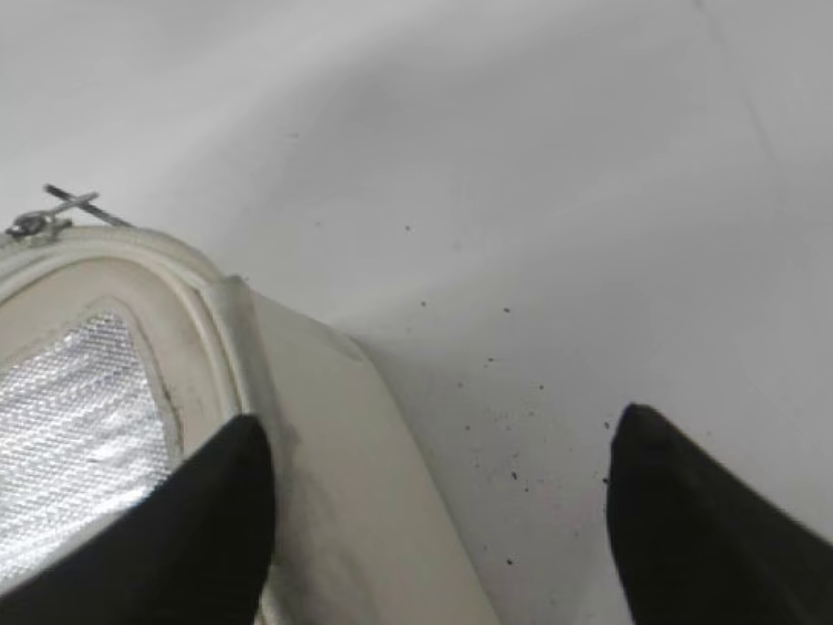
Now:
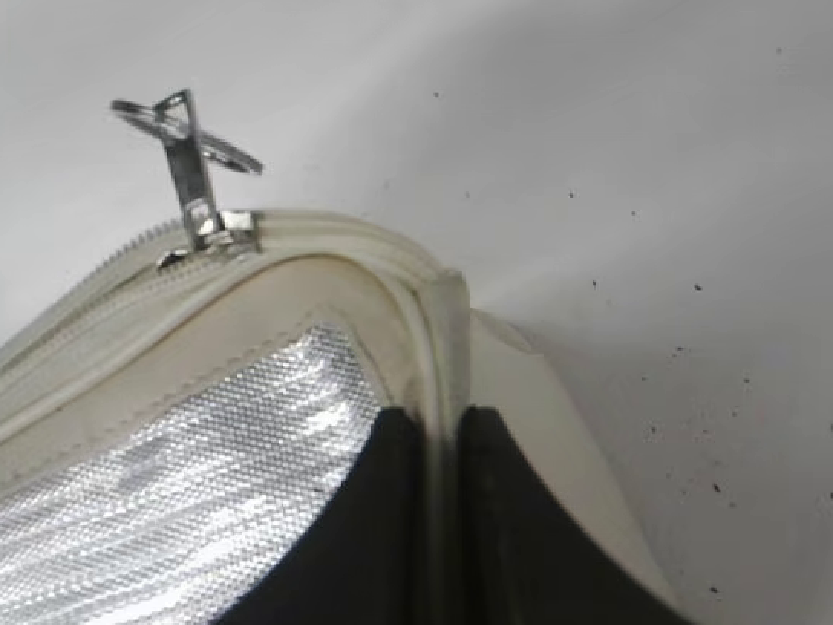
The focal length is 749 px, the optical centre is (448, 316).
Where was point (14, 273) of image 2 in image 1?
out of view
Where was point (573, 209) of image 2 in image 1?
[410, 241]
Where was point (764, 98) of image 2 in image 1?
[563, 162]
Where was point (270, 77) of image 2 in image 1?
[147, 109]
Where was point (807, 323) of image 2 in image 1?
[588, 342]
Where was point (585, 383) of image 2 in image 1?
[413, 388]
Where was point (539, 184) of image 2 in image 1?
[383, 219]
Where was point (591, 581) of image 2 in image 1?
on the gripper
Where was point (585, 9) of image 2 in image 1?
[427, 78]
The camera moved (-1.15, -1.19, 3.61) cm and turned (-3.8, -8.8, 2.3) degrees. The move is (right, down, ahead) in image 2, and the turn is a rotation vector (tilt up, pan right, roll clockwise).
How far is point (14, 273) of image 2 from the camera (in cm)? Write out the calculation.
Match in image 1: out of view, so can't triangulate
Estimated depth ≈ 29.1 cm
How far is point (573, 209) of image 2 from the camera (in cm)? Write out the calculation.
Match in image 1: (410, 241)
Lens distortion: small
Corrected for the turn = (410, 241) rotated by (3.8, 8.8, -2.3) degrees = (521, 189)
Shift in x = 521 − 573 = -52 px
Pixels from centre = 521 − 448 = 73 px
Depth = (focal length × move right − pixels from centre × move ahead) / shift = (749 × (-1.15) − 73 × 3.61) / (-52) = (-861.35 − 263.53) / (-52) = -1124.88 / (-52) = 21.6 cm
